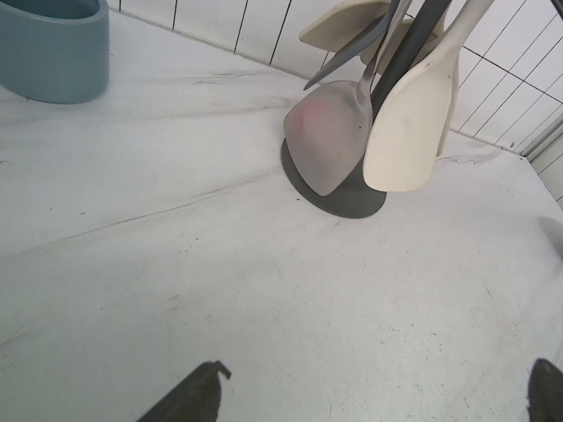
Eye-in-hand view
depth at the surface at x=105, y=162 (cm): 30
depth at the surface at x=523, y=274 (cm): 40
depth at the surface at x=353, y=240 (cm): 33
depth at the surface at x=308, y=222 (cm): 33
